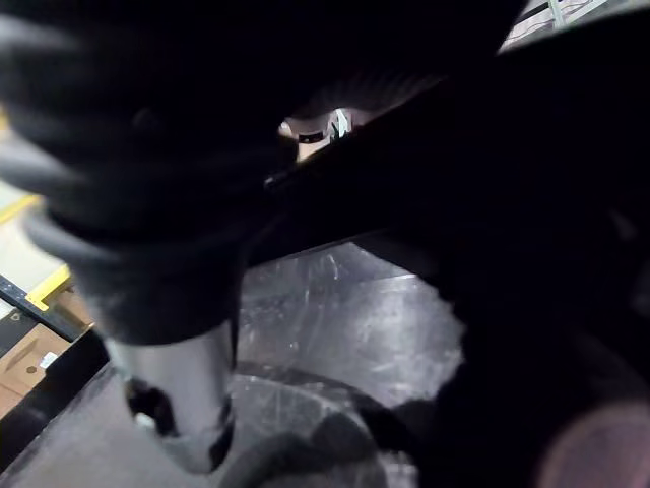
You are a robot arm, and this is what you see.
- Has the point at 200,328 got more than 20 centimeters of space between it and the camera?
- no
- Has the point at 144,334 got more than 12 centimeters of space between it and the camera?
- no
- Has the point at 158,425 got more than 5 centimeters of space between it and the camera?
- yes
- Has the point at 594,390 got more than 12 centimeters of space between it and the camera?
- no
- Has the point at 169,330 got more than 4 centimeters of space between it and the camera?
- yes
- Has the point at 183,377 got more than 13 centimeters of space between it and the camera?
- no
